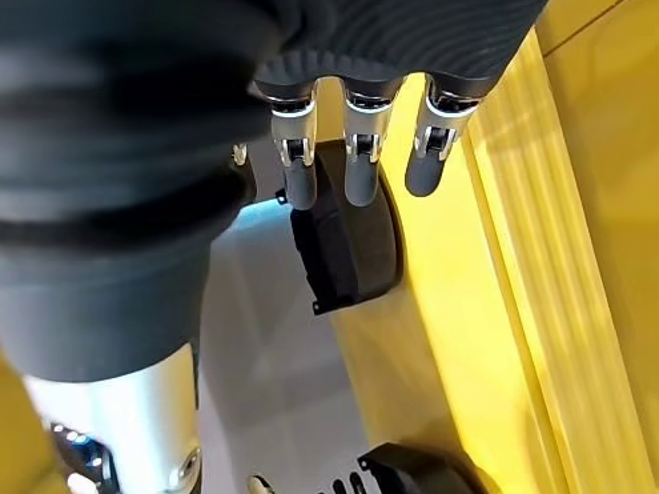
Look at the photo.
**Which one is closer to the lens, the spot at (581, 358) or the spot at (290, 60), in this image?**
The spot at (290, 60)

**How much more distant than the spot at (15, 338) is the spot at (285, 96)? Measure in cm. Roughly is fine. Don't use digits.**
Seven centimetres

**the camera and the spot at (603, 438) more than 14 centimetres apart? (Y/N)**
Y

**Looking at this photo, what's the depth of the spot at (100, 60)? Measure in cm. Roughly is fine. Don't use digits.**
Four centimetres

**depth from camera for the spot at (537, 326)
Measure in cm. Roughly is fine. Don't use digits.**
Twenty centimetres

